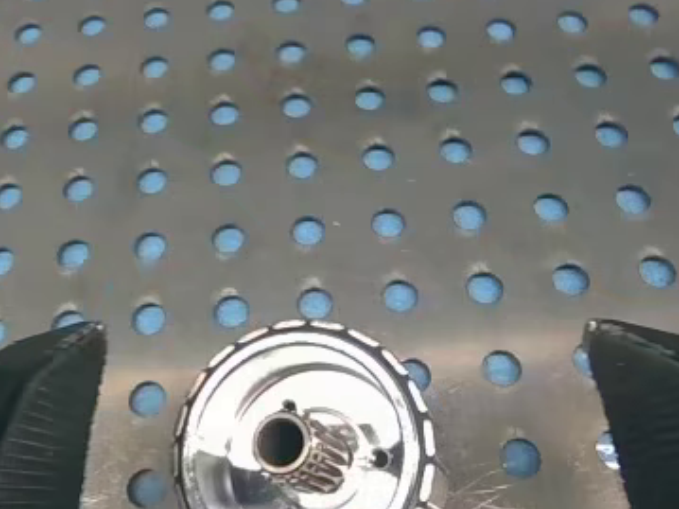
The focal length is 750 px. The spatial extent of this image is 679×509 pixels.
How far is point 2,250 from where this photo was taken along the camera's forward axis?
0.592 ft

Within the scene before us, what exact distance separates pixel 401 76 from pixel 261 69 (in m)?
0.038

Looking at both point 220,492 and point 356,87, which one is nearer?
point 220,492

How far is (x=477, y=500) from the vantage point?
0.501 feet

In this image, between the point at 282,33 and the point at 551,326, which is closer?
the point at 551,326

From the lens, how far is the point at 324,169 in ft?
0.625

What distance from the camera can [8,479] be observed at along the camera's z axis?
6.7 cm

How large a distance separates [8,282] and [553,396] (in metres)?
0.128

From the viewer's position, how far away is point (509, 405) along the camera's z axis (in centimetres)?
16.3

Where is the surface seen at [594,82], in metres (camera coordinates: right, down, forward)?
(0.068, -0.046, 0.208)

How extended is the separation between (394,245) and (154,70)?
87mm

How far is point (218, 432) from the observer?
0.146 m

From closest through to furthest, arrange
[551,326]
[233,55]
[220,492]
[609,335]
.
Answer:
[609,335], [220,492], [551,326], [233,55]

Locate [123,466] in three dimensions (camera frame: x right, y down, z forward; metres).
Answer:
(-0.046, 0.045, 0.154)

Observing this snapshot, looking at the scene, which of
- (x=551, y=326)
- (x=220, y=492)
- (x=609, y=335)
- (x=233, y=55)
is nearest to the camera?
(x=609, y=335)

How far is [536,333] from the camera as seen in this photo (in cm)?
17.1

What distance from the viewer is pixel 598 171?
19.1 cm

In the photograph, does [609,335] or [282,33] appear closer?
[609,335]

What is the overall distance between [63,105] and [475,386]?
0.431 feet

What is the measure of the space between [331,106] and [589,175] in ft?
0.218

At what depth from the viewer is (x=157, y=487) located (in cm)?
15.3

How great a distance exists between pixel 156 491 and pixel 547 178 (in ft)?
0.387

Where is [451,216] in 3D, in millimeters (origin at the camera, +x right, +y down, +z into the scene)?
(26, -9, 185)
